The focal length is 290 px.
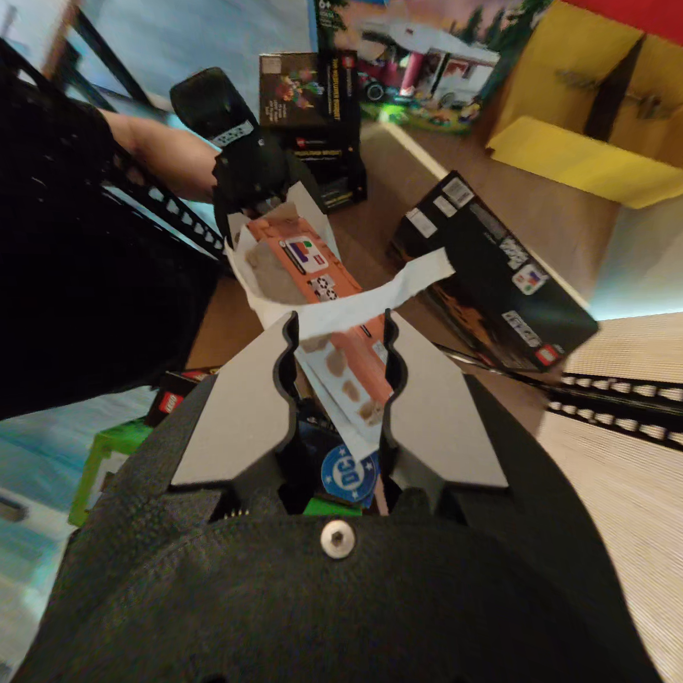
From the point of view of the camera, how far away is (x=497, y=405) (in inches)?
3.20

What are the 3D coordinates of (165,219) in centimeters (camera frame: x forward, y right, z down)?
(33.0, -20.2, -14.1)

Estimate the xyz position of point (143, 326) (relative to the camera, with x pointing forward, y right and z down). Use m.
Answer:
(0.426, -0.294, -0.023)

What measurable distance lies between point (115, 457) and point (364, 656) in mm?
265

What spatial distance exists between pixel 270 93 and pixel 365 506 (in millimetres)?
497

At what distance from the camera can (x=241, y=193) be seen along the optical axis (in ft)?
0.921

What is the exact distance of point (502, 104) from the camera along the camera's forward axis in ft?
1.511

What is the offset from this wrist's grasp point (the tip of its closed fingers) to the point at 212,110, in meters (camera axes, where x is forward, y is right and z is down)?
(0.053, -0.093, -0.151)

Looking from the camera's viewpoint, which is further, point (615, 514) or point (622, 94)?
point (622, 94)

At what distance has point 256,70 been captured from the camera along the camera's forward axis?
1726 mm

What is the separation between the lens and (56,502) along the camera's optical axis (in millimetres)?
1671

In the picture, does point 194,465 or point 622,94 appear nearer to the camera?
point 194,465

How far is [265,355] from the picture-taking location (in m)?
0.100

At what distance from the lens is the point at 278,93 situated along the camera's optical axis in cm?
37.9

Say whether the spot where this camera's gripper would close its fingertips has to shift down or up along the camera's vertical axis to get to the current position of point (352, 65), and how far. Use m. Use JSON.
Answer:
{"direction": "up", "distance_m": 0.355}

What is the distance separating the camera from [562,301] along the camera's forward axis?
13.68 inches

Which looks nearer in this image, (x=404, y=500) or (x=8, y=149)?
(x=404, y=500)

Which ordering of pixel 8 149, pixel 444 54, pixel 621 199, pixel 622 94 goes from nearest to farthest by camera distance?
1. pixel 8 149
2. pixel 444 54
3. pixel 622 94
4. pixel 621 199

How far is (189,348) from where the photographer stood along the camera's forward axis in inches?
21.89

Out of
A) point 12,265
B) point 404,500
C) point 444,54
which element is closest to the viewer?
point 404,500

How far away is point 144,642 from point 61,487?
2.431 m

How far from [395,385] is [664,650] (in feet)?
1.355

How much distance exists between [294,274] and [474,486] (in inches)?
6.49

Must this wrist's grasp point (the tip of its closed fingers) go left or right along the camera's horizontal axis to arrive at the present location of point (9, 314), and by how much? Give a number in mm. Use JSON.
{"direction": "left", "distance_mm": 311}

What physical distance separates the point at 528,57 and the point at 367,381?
66.1cm

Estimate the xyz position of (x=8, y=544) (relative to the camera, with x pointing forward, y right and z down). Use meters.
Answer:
(1.671, -1.943, 1.184)

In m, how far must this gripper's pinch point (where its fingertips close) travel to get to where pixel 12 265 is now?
0.309
